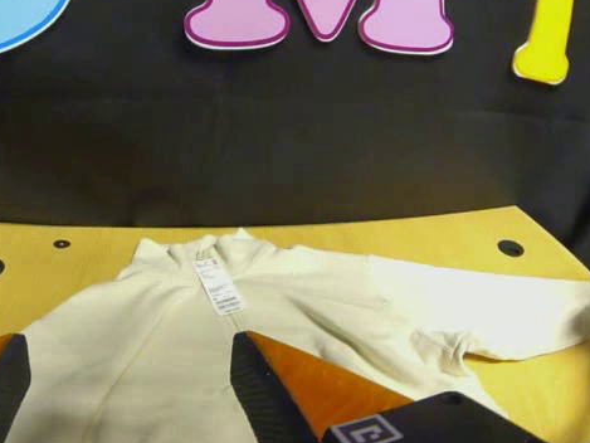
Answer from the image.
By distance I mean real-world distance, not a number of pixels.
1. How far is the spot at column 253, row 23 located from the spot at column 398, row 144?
293 mm
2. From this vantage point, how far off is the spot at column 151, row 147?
483 mm
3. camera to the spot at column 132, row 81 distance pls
407 mm
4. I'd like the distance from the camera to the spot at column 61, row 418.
285 mm
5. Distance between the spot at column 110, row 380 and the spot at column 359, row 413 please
321 mm
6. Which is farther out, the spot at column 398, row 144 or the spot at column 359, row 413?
the spot at column 398, row 144
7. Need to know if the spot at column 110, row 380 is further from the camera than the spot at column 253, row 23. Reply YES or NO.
NO
